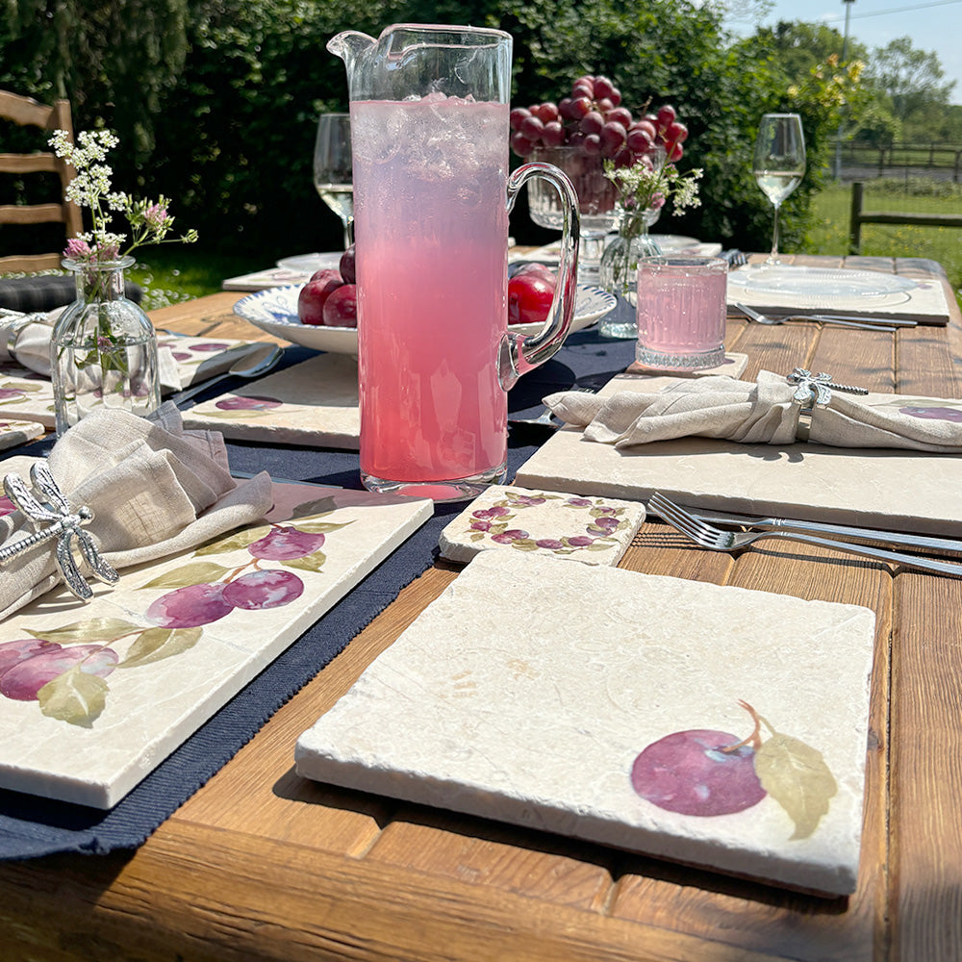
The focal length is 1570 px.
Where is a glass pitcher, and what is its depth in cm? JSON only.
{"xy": [439, 255], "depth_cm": 97.4}
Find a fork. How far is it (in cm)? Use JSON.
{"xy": [814, 318], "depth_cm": 151.3}
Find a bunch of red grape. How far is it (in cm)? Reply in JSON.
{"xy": [597, 126], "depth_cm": 162.4}
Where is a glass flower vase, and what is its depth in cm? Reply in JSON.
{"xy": [102, 347], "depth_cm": 108.1}
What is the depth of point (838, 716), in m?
0.745
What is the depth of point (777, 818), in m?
0.698
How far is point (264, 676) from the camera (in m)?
0.797
